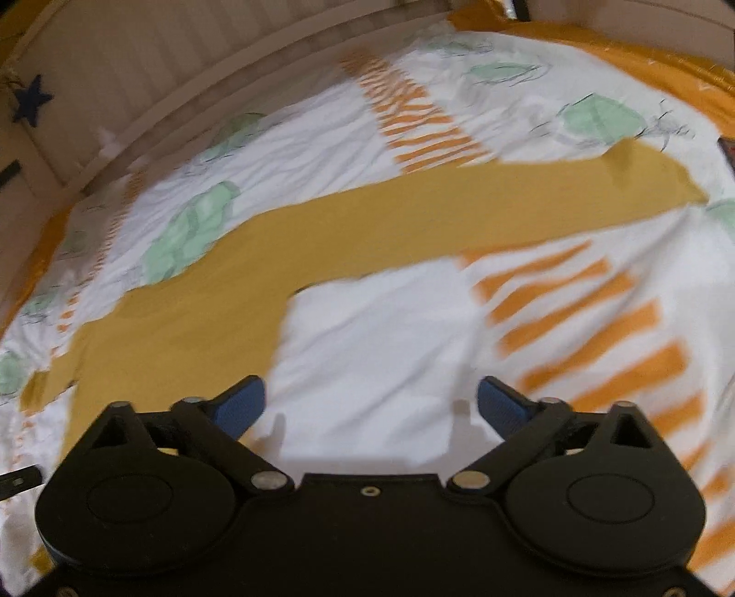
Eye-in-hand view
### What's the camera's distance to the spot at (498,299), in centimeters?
21.7

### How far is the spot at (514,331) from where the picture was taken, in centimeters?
19.5

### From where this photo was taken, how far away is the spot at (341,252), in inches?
12.3

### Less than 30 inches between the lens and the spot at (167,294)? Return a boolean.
true

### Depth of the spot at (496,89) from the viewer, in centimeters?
42.8

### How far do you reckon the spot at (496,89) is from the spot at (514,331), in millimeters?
426

